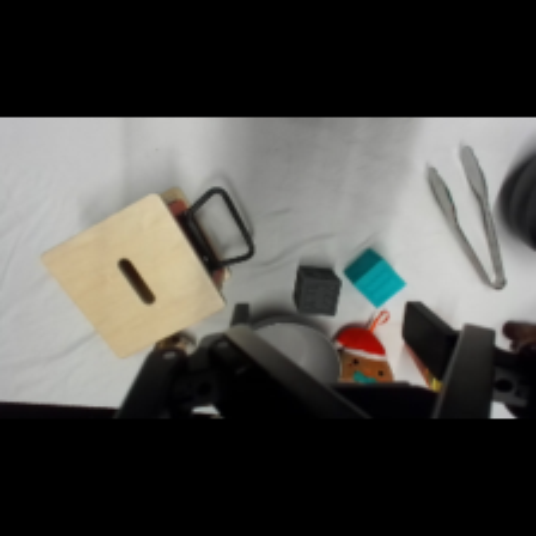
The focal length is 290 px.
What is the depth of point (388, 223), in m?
0.444
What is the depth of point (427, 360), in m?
0.125
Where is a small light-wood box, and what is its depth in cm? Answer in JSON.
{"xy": [101, 269], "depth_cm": 33.2}
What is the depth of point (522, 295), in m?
0.498
